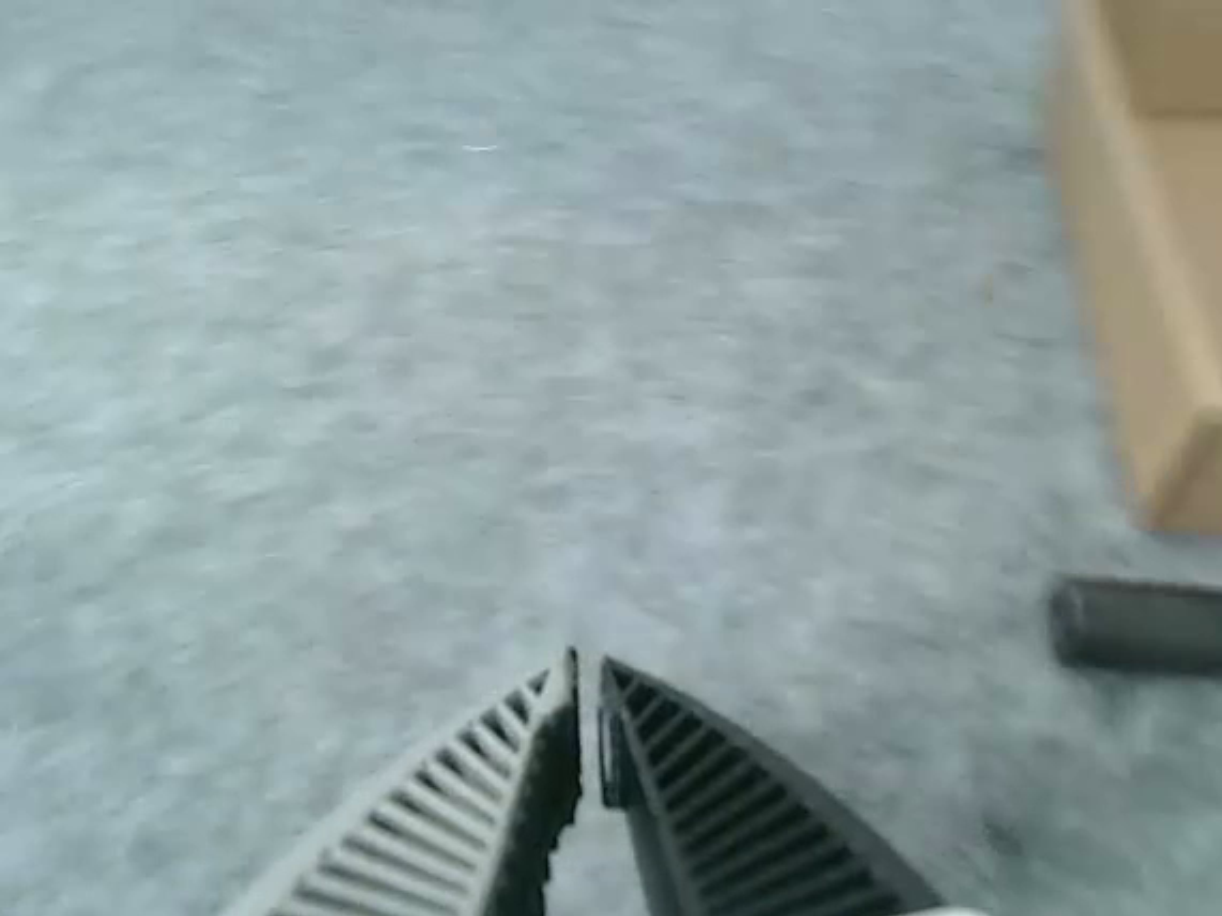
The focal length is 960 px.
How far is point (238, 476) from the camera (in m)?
0.214
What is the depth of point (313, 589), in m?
0.199
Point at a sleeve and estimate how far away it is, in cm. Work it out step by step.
Location: (1146, 626)
Opposite edges: (1144, 672), (1151, 581)
Size in pixels = sqrt((1151 - 1144)^2 + (672 - 581)^2) = 91 px
True size: about 1.7 cm
Distance from the camera = focal length * true size / size in pixels = 960 * 1.7 / 91 = 17.9 cm
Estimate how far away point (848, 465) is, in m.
0.206
